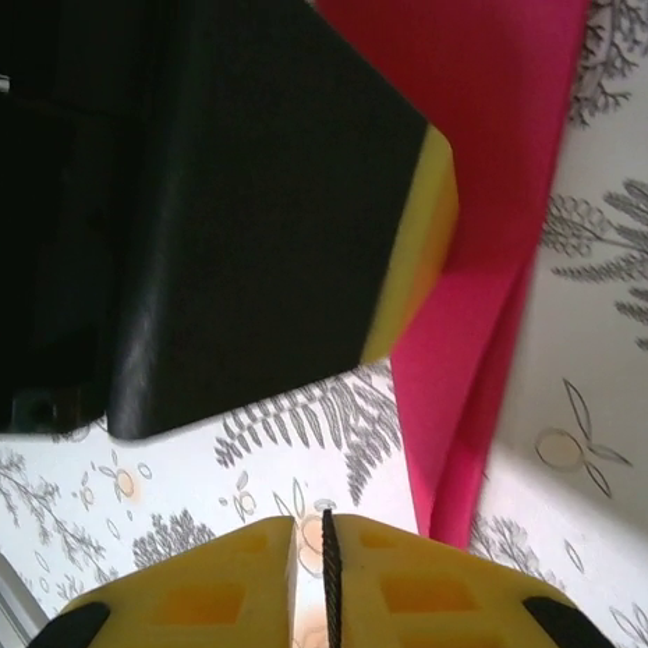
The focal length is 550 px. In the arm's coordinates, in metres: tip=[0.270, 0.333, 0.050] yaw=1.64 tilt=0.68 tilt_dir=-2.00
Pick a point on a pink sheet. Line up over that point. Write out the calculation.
Pink sheet: at (484, 63)
Spot straight below the gripper: (403, 471)
Offset right in the picture ≈ 0.016 m
Offset up in the picture ≈ 0.084 m
Picture right, in the arm's axes = (cos(yaw), sin(yaw)) = (cos(1.64), sin(1.64)) = (-0.069, 0.998)
Picture up, in the arm's axes = (-sin(yaw), cos(yaw)) = (-0.998, -0.069)
Move = offset right × picture right + offset up × picture up = 0.016 × (-0.069, 0.998) + 0.084 × (-0.998, -0.069) = (-0.085, 0.010) m
New position = tip + move = (0.270, 0.333) + (-0.085, 0.010) = (0.185, 0.343) m
Length of the move = √((-0.085)² + 0.010²) = 0.086 m
Lined up already (within 0.02 m)? 0.086 ≥ 0.02, so no
